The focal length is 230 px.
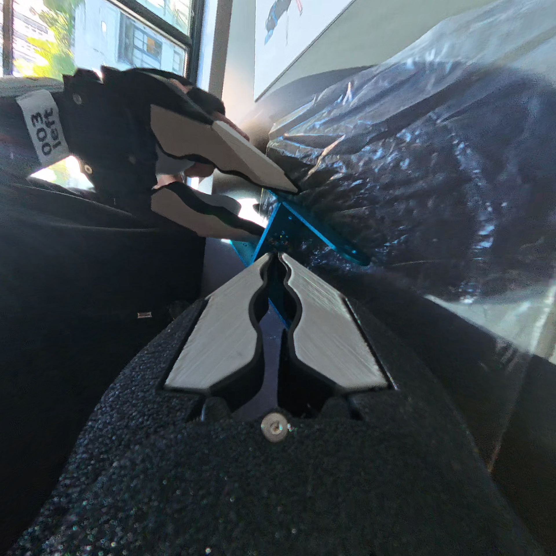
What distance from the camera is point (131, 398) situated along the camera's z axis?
0.200 feet

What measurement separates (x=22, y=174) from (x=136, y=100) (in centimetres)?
7.7

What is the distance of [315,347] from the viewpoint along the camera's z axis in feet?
0.24

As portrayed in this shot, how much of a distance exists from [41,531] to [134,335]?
0.25 meters

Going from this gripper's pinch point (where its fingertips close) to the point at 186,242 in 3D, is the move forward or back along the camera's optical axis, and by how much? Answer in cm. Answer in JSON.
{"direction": "forward", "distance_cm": 15.0}

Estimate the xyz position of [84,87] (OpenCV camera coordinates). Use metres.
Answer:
(-0.117, -0.116, 0.141)

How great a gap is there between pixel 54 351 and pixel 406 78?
0.33m

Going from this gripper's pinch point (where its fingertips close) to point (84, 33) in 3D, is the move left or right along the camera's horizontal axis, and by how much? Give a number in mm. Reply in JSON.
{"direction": "left", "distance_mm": 1084}

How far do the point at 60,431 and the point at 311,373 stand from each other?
255mm

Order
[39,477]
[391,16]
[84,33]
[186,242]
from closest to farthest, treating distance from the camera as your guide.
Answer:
[391,16] < [39,477] < [186,242] < [84,33]

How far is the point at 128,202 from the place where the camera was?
0.18 m

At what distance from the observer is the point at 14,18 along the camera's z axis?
44.70 inches

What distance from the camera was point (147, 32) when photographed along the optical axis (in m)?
1.45

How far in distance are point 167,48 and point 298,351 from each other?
7.331 feet

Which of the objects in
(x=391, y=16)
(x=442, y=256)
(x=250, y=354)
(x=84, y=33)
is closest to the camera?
(x=250, y=354)

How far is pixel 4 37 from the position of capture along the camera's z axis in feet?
3.66

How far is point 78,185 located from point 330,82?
2.01m

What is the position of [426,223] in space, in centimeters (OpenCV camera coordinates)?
(6.7, -2.5, 10.6)

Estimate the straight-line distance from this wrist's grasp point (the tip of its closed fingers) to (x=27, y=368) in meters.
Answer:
0.23

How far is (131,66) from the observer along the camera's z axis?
1468 millimetres

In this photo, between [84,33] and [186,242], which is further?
[84,33]

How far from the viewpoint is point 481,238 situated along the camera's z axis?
9.1 cm

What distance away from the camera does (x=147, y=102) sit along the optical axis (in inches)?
5.56

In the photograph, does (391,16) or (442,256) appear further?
(391,16)

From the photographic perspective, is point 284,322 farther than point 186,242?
No

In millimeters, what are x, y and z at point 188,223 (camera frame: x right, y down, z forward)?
(-69, -42, 179)

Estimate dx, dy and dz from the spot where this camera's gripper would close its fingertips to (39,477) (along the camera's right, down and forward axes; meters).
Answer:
(-0.187, 0.172, 0.031)
